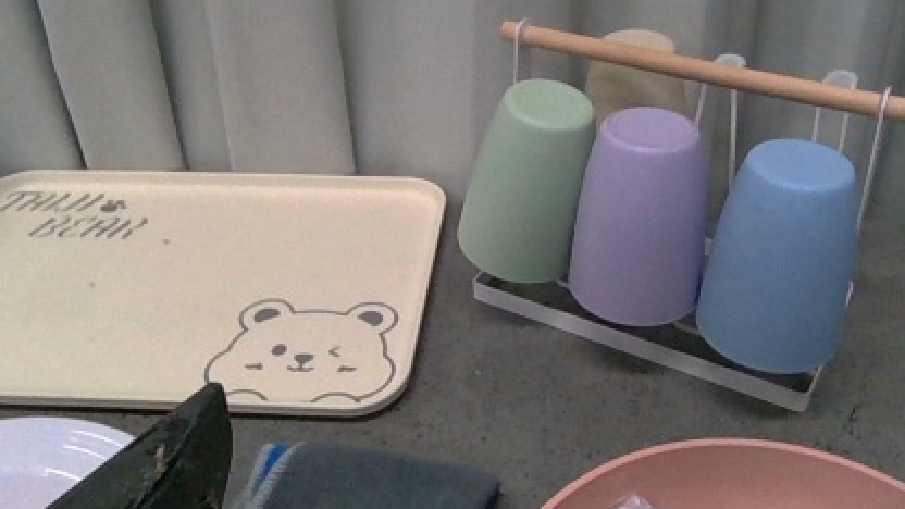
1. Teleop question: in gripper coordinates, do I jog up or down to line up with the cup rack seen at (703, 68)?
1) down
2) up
1
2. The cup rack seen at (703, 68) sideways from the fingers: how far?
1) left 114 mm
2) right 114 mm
2
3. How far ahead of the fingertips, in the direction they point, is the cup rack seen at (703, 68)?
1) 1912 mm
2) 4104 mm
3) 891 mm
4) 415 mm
4
